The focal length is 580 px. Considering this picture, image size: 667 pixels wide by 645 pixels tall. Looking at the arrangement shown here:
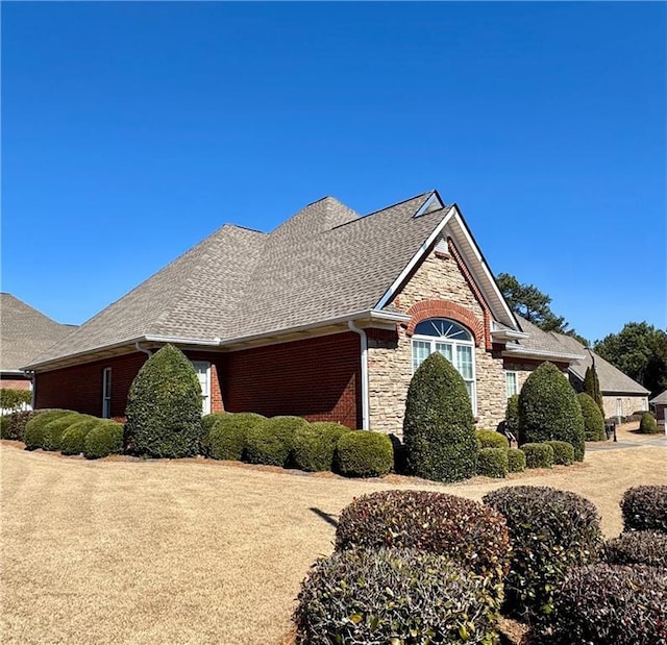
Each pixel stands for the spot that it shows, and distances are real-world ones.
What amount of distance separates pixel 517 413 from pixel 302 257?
8884mm

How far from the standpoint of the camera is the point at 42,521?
7.80 meters

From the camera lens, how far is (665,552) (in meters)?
4.46

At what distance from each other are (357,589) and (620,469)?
1453 cm

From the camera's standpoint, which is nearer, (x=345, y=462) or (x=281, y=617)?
(x=281, y=617)

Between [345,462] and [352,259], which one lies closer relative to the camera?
[345,462]

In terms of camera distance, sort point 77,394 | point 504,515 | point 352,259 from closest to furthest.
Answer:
1. point 504,515
2. point 352,259
3. point 77,394

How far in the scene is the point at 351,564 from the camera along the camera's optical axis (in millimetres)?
3707

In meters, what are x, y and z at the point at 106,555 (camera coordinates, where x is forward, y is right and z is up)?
(6.41, -2.52, -2.59)

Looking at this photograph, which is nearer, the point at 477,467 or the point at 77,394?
the point at 477,467

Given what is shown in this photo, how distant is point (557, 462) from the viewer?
15.2 metres

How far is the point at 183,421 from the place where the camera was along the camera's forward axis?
14.7 m

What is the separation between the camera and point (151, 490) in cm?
995

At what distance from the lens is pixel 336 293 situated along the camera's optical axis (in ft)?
52.5

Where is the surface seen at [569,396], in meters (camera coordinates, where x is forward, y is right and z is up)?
(16.34, 6.69, -2.10)

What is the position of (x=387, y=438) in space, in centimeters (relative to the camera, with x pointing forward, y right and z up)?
(1300, 121, -261)

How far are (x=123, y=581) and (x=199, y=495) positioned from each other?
155 inches

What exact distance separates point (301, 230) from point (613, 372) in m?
32.7

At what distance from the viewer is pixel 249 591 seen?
221 inches

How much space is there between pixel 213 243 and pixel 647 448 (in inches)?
733

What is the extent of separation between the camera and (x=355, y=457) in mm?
12453

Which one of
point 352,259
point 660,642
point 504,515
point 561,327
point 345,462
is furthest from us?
point 561,327

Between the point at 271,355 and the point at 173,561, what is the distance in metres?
11.0
